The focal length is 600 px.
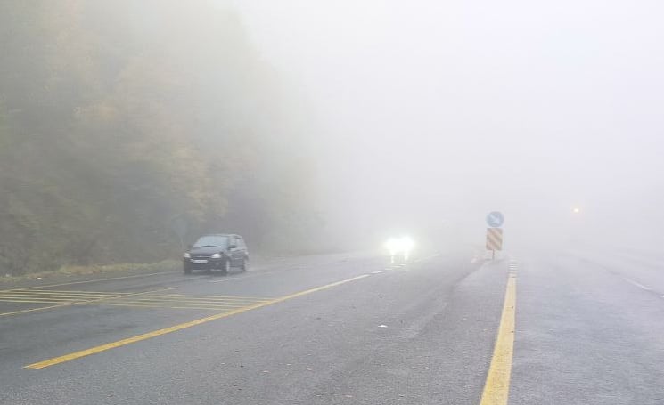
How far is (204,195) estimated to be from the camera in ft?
105

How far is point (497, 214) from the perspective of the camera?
113 ft

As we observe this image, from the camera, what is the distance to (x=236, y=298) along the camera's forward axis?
45.3 feet

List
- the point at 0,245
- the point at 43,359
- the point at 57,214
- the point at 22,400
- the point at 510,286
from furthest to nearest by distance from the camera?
the point at 57,214, the point at 0,245, the point at 510,286, the point at 43,359, the point at 22,400

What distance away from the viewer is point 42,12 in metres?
28.1

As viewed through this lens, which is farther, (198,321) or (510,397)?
(198,321)

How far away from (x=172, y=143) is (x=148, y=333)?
73.9 ft

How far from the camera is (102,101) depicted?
95.8 ft

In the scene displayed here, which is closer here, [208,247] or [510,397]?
[510,397]

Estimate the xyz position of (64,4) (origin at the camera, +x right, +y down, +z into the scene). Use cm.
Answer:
(-1308, -972, 2944)

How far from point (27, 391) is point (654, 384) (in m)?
6.43

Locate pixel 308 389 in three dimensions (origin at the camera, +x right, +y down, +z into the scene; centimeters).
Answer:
(-23, 187, 601)

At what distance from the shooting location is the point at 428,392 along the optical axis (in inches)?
235

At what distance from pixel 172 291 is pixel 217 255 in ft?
21.9

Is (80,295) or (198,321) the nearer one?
(198,321)

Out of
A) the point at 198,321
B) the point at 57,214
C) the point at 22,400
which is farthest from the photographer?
the point at 57,214

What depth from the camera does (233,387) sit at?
6027 mm

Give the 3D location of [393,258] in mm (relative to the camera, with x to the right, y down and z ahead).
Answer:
(3461, 3160, 33875)

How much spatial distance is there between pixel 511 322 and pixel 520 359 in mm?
3009

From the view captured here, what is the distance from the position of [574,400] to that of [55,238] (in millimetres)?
23686

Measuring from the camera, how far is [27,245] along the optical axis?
2325cm

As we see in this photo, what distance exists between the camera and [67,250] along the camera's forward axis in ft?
82.6

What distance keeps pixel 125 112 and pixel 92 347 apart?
22.6m
